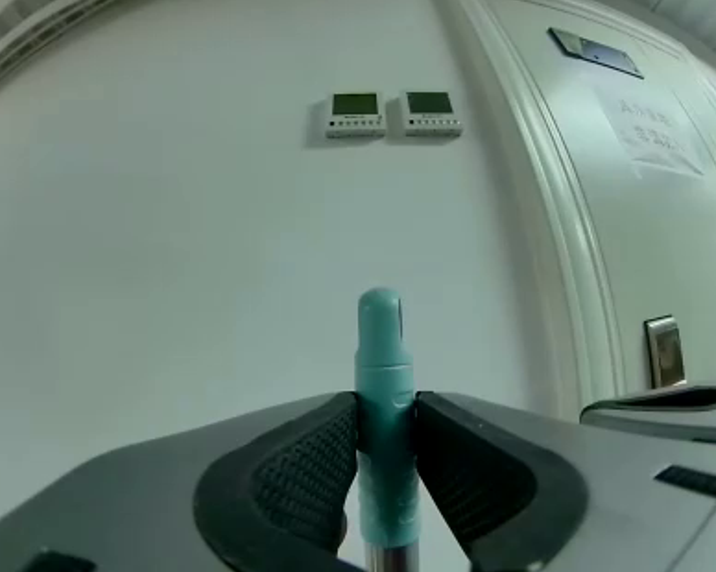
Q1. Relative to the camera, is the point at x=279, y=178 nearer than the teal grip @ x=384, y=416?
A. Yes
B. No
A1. B

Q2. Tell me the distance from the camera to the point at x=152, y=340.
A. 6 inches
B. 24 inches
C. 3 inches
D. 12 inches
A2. D

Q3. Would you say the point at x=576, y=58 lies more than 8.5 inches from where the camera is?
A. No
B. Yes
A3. B

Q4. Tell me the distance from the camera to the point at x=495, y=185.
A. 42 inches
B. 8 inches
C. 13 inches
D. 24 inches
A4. C

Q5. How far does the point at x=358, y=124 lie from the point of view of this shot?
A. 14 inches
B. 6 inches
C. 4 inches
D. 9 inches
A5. A

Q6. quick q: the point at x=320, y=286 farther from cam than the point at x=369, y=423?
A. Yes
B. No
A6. A

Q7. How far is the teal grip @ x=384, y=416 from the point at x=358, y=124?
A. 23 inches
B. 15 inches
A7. B

